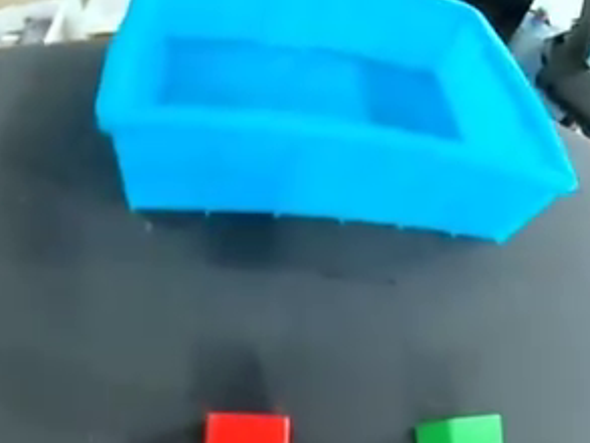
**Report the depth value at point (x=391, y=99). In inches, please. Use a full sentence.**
The range from the camera to point (x=391, y=99) is 11 in.

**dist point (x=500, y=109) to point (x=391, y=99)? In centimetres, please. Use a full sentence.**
The distance separating point (x=500, y=109) and point (x=391, y=99) is roughly 8 cm.

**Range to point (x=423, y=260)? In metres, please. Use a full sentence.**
In this image, the depth of point (x=423, y=260) is roughly 0.23 m.

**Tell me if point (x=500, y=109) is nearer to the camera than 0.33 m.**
Yes

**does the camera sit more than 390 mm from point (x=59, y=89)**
No

